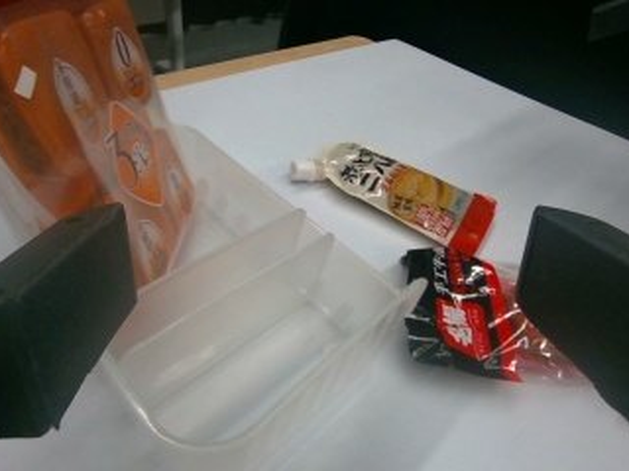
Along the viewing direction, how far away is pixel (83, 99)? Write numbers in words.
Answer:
Eighteen centimetres
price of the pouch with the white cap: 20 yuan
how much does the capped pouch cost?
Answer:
20 yuan
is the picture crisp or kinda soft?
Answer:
kinda soft and a bit grainy
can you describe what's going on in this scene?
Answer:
a see-through plastic container with dividers sits on a white tabletop, with an orange package standing in the back of it. to the right there's a pouch with a white cap and a black and red plastic package lying on the table. two dark gripper fingers show at the left and right edges.
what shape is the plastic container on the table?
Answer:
it's roughly rectangular with rounded corners and an open top.
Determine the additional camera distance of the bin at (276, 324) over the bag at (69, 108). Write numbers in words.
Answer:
Ten centimetres
